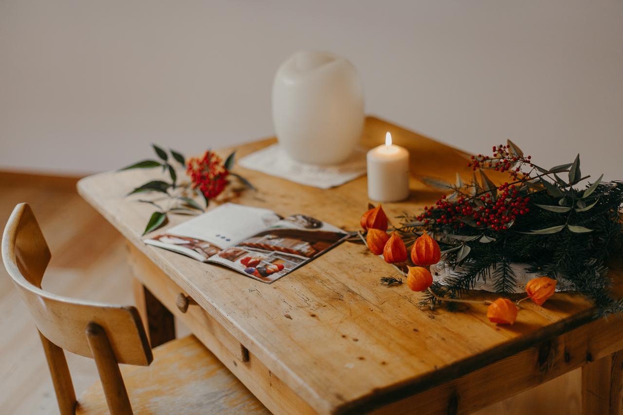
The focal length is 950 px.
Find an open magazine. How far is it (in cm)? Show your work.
Pixel: (251, 240)
Endpoints: (144, 240), (344, 238)
Apparent span = sqrt((344 - 144)**2 + (240 - 238)**2) = 200 px
True span ~ 31.1 cm
Distance from the camera = focal length * true span / apparent span = 950 * 31.1 / 200 = 147.7 cm
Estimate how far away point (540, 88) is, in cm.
213.6
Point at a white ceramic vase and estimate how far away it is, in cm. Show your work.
Pixel: (317, 107)
Endpoints: (309, 51), (323, 163)
Apparent span = sqrt((323 - 309)**2 + (163 - 51)**2) = 113 px
True span ~ 20.3 cm
Distance from the camera = focal length * true span / apparent span = 950 * 20.3 / 113 = 170.7 cm
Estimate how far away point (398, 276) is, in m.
1.355
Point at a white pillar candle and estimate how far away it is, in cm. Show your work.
Pixel: (388, 172)
Endpoints: (387, 201), (388, 132)
Apparent span = sqrt((388 - 387)**2 + (201 - 132)**2) = 69 px
True span ~ 11.5 cm
Distance from the camera = focal length * true span / apparent span = 950 * 11.5 / 69 = 158.3 cm
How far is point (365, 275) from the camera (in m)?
1.363
